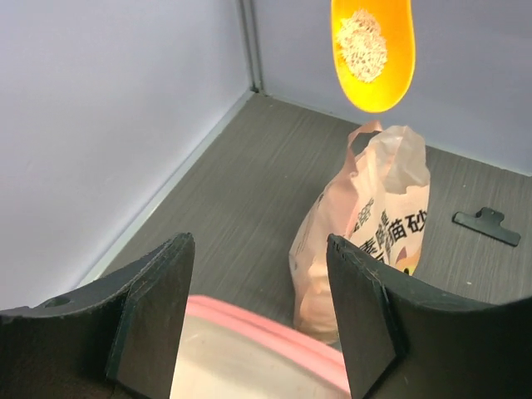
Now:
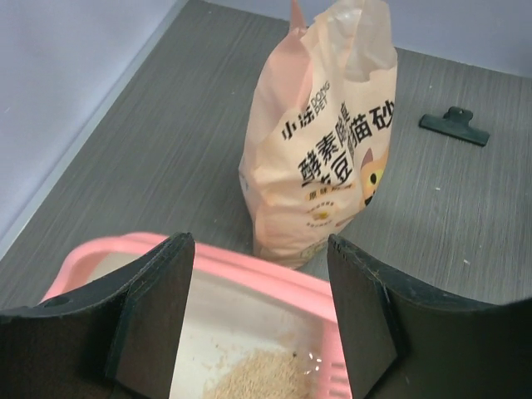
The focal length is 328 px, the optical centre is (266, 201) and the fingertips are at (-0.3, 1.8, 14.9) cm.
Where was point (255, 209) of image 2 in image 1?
[302, 289]
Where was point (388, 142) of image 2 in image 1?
[421, 243]
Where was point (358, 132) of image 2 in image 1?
[395, 233]
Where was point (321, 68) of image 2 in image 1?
[367, 188]
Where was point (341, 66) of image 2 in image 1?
[383, 176]
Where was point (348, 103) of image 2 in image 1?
[388, 211]
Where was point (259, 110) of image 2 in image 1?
[318, 229]
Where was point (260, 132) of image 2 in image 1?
[317, 245]
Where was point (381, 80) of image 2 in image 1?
[416, 194]
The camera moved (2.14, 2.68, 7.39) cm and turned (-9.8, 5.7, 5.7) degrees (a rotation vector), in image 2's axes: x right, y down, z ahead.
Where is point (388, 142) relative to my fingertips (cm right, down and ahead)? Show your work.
In image 1: (421, 243)
Lens distortion: small
Without the rotation = (421, 243) rotated by (9.8, -5.7, -5.7) degrees = (383, 173)
Parallax in y = 173 - 142 = 31 px
Pixels from centre = 173 - 201 = -28 px
Depth = (focal length * move down - pixels from centre * move ahead) / parallax = (328 * 2.68 - (-28) * 7.39) / 31 = (879.04 - (-206.92)) / 31 = 1085.96 / 31 = 35.0 cm
Right of the camera = (x - centre x) * depth / focal length = (388 - 266) * 35.0 / 328 = 13.0 cm
Down from the camera = (y - centre y) * depth / focal length = (142 - 201) * 35.0 / 328 = -6.3 cm
Offset = (right, down, depth) - fingertips = (13.0, -6.3, 35.0) - (-0.3, 1.8, 14.9) = (13.3, -8.1, 20.1) cm
If I closed now, would that point be between the fingertips? no
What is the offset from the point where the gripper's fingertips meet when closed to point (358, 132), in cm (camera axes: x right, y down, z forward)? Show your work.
In image 1: (395, 233)
Lens distortion: small
Without the rotation = (395, 233) rotated by (9.8, -5.7, -5.7) degrees = (358, 166)
Parallax in y = 166 - 132 = 34 px
Pixels from centre = 166 - 201 = -35 px
Depth = (focal length * move down - pixels from centre * move ahead) / parallax = (328 * 2.68 - (-35) * 7.39) / 34 = (879.04 - (-258.65)) / 34 = 1137.69 / 34 = 33.5 cm
Right of the camera = (x - centre x) * depth / focal length = (358 - 266) * 33.5 / 328 = 9.4 cm
Down from the camera = (y - centre y) * depth / focal length = (132 - 201) * 33.5 / 328 = -7.0 cm
Offset = (right, down, depth) - fingertips = (9.4, -7.0, 33.5) - (-0.3, 1.8, 14.9) = (9.7, -8.8, 18.6) cm
If I closed now, would that point be between the fingertips? no
